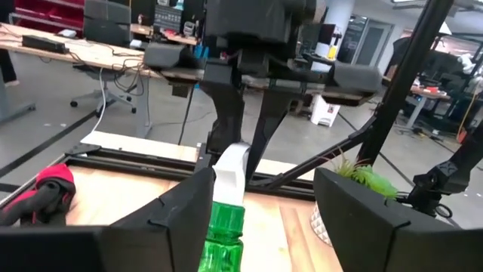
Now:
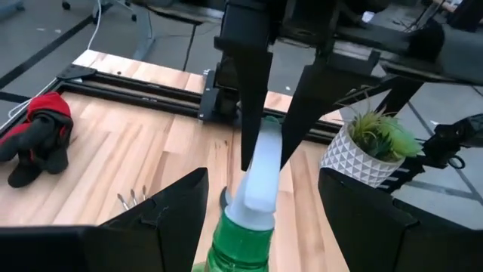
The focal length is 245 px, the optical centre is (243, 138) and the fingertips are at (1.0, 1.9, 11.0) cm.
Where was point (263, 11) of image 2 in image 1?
[227, 65]
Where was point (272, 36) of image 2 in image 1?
[237, 82]
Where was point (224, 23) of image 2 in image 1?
[205, 73]
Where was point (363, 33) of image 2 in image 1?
[291, 73]
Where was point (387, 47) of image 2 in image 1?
[308, 80]
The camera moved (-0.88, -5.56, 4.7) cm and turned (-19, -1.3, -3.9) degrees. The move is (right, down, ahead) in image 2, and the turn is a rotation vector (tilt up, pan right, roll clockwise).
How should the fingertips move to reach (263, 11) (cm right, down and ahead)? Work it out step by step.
Match in image 1: (227, 65)
Lens distortion: small
With the camera's turn undone = (227, 65) rotated by (19, 1.3, 3.9) degrees = (239, -38)
Parallax in y = -38 − 11 = -49 px
Pixels from centre = -38 − 138 = -176 px
Depth = (focal length × move down − pixels from centre × move ahead) ÷ parallax = (245 × (-5.56) − (-176) × 4.7) ÷ (-49) = (-1362.2 − (-827.2)) ÷ (-49) = -535 ÷ (-49) = 10.9 cm
Right of the camera = (x − centre x) × depth ÷ focal length = (263 − 243) × 10.9 ÷ 245 = 0.9 cm
Down from the camera = (y − centre y) × depth ÷ focal length = (11 − 138) × 10.9 ÷ 245 = -5.7 cm
Offset = (right, down, depth) − fingertips = (0.9, -5.7, 10.9) − (1.0, 1.9, 11.0) = (-0.1, -7.6, -0.1) cm
Between the fingers? no
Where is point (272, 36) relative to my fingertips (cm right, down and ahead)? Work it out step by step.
Match in image 1: (237, 82)
Lens distortion: small
With the camera's turn undone = (237, 82) rotated by (19, 1.3, 3.9) degrees = (250, -14)
Parallax in y = -14 − 36 = -50 px
Pixels from centre = -14 − 138 = -152 px
Depth = (focal length × move down − pixels from centre × move ahead) ÷ parallax = (245 × (-5.56) − (-152) × 4.7) ÷ (-50) = (-1362.2 − (-714.4)) ÷ (-50) = -647.8 ÷ (-50) = 13.0 cm
Right of the camera = (x − centre x) × depth ÷ focal length = (272 − 243) × 13.0 ÷ 245 = 1.5 cm
Down from the camera = (y − centre y) × depth ÷ focal length = (36 − 138) × 13.0 ÷ 245 = -5.4 cm
Offset = (right, down, depth) − fingertips = (1.5, -5.4, 13.0) − (1.0, 1.9, 11.0) = (0.5, -7.3, 2.0) cm
Between the fingers? no
